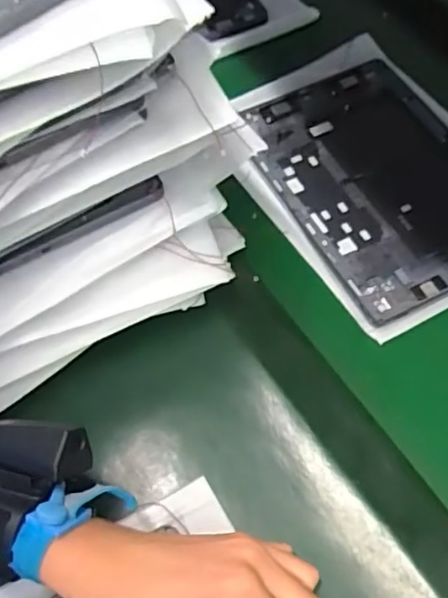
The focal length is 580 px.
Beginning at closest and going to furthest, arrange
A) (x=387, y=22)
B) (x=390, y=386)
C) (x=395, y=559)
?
1. (x=395, y=559)
2. (x=390, y=386)
3. (x=387, y=22)

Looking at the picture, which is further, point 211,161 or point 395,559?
point 211,161

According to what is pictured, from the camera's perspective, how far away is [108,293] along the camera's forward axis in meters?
0.414

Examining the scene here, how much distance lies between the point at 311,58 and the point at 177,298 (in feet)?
1.070

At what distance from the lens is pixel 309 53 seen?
63.4 cm

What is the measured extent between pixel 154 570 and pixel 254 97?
17.52 inches

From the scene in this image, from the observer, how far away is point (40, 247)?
40.1 cm

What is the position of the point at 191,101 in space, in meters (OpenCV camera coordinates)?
(-0.017, -0.107, 0.371)

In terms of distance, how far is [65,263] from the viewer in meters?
0.405

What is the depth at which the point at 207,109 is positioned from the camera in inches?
14.55

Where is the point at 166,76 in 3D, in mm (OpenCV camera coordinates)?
(-32, -121, 374)

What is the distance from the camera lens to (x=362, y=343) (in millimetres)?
433

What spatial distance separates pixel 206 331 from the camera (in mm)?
438

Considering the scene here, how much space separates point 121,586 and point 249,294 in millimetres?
233

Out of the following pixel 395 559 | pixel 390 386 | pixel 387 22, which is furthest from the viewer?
pixel 387 22

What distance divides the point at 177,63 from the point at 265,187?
0.172m

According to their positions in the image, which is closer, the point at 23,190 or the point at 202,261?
the point at 23,190

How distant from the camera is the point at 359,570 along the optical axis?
13.05 inches

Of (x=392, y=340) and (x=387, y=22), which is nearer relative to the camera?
(x=392, y=340)

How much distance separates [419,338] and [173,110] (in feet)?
0.749

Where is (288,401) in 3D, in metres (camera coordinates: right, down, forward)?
(0.047, 0.074, 0.408)

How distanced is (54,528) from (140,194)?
22.1 centimetres

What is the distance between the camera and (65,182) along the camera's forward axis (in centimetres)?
35.2
